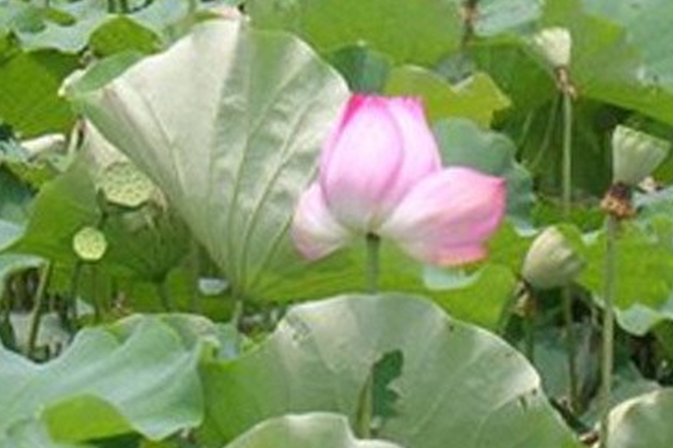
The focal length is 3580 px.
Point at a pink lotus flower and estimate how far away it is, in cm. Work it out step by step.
Location: (396, 189)
Endpoints: (320, 167), (500, 219)
Apparent span = √((500 - 320)² + (219 - 167)²) = 187 px
Actual span ≈ 17.1 cm
Depth = focal length · actual span / apparent span = 3580 · 17.1 / 187 = 327.4 cm
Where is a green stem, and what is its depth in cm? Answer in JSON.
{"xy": [609, 328], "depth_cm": 354.2}
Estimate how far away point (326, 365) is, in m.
3.238
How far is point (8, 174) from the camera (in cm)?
435.9
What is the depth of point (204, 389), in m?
3.270
